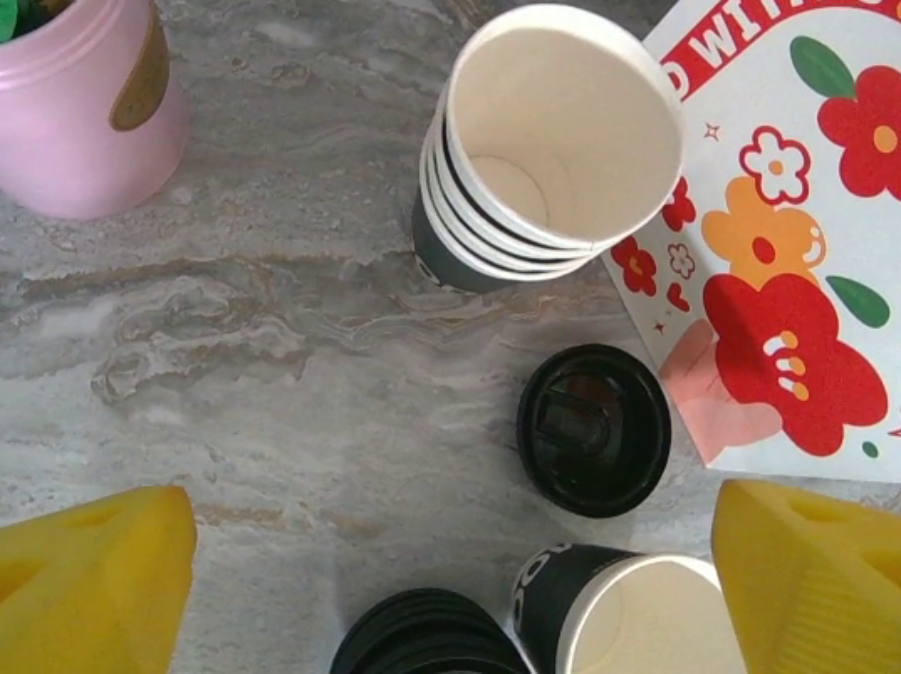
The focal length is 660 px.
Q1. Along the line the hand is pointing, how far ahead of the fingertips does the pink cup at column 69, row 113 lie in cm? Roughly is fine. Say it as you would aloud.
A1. eighteen centimetres

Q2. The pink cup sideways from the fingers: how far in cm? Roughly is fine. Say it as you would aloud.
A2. fourteen centimetres left

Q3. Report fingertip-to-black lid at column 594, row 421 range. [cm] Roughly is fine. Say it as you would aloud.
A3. twenty-nine centimetres

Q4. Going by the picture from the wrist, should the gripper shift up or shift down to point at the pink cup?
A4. up

